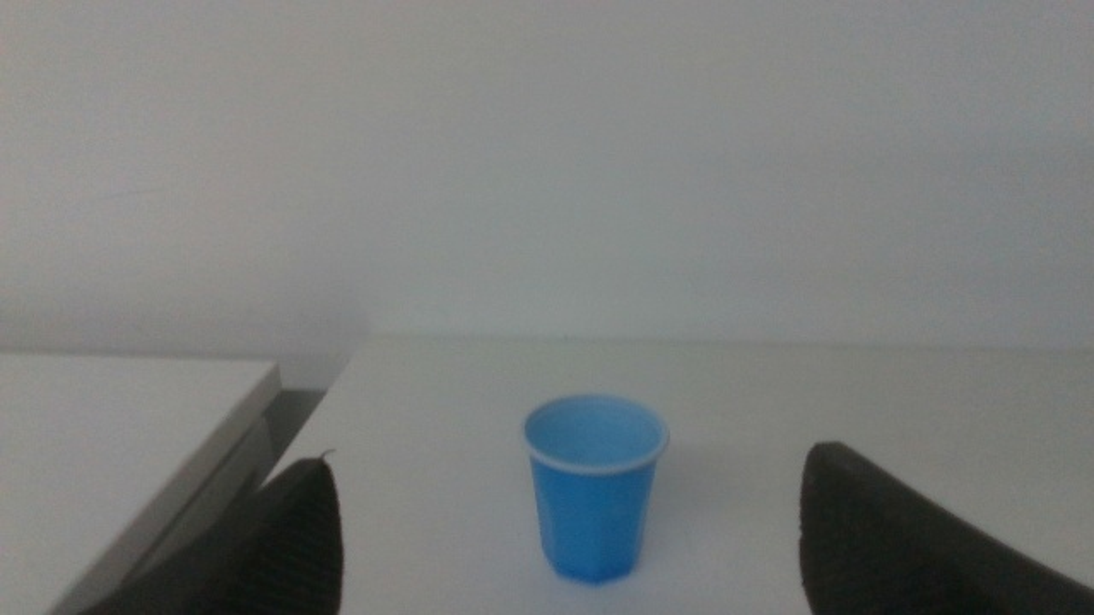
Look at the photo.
**Question:** Would a ruler show the cup as wider than 3 in? Reply YES or NO.
**Answer:** NO.

**Question:** What's the z-distance of the cup from the camera? Use inches. Just the number.
**Answer:** 13.9

**Question:** Need to know how long the cup is before moving on. Use inches. Just the number.
**Answer:** 3.7

